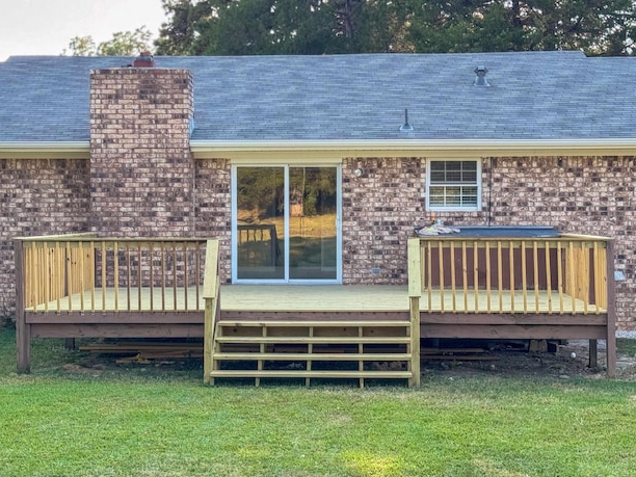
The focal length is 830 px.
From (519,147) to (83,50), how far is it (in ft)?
115

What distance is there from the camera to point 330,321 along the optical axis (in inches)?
366

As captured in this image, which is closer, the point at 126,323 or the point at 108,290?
the point at 126,323

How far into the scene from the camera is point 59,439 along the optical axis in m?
6.55

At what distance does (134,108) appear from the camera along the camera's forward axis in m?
11.7

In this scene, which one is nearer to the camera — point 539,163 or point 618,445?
point 618,445

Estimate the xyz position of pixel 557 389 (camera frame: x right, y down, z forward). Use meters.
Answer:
(2.47, 1.55, 8.59)

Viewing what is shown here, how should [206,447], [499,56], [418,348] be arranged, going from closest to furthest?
[206,447]
[418,348]
[499,56]

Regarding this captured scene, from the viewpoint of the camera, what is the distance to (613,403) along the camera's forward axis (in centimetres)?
778

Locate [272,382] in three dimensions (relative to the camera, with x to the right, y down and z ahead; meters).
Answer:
(-0.49, 1.56, 8.99)

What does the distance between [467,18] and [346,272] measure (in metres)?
17.2

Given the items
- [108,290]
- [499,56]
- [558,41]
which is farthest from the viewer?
[558,41]

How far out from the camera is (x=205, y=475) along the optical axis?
5.72 m

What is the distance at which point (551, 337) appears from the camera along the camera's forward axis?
9.24m

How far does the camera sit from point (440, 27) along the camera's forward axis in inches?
1066

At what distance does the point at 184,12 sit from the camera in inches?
1325

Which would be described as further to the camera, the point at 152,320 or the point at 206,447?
the point at 152,320

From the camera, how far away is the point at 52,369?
9806 mm

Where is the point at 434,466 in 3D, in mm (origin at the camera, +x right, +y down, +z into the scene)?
(827, 1610, 5893)

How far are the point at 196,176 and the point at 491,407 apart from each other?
241 inches

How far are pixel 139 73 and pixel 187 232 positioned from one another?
2.33 m

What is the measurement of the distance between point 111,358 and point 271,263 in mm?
2829

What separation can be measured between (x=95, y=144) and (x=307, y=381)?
5102mm
